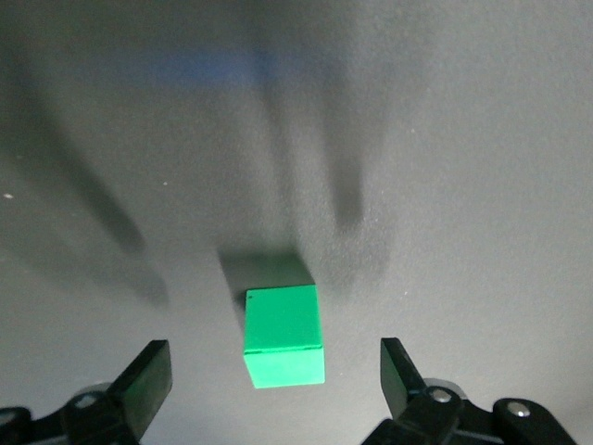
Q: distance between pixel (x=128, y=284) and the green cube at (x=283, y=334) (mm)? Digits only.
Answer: 76
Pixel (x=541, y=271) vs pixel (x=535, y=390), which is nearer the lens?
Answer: pixel (x=541, y=271)
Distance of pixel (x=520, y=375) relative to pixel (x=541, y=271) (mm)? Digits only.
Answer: 133
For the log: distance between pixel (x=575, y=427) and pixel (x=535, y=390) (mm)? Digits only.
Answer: 135
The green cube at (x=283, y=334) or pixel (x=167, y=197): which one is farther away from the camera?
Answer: green cube at (x=283, y=334)
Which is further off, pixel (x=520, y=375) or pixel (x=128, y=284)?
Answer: pixel (x=520, y=375)
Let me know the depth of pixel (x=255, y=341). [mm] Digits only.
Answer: 157
